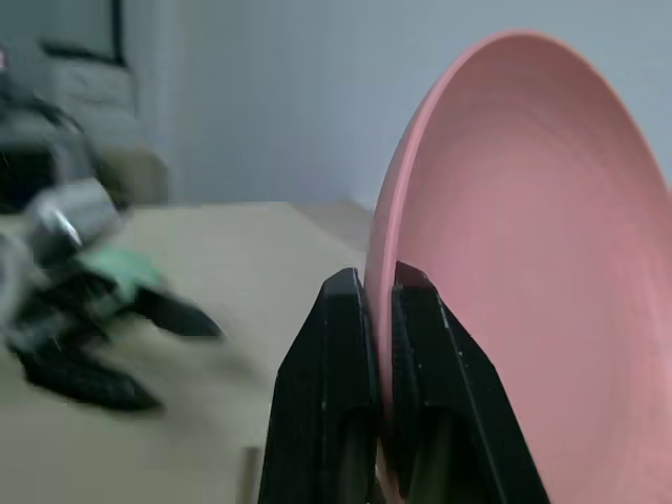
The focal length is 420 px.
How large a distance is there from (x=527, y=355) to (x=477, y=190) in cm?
5.9

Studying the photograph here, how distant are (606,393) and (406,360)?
0.139m

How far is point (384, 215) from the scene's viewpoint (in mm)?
79

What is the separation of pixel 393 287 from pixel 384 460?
0.029m

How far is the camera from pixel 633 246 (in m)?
0.179

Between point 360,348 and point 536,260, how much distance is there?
0.113m

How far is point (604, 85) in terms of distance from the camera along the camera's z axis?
0.156 m

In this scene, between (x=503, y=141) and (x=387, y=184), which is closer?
(x=387, y=184)

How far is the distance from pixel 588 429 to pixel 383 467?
4.79 inches

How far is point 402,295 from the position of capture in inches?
2.84

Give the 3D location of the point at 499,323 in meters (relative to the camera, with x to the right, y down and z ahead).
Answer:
(0.055, 0.024, 0.134)

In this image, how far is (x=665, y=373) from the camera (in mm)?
169

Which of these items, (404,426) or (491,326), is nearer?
(404,426)

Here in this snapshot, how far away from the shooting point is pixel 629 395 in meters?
0.162

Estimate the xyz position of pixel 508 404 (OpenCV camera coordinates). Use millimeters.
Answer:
(26, 23, 60)

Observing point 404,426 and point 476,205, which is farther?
point 476,205

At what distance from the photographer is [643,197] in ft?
0.585

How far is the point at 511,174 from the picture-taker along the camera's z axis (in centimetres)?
14.7

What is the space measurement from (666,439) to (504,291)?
0.304ft

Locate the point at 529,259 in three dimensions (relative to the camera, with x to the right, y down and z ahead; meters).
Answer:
(0.072, 0.003, 0.149)

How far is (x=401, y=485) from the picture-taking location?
0.065 meters
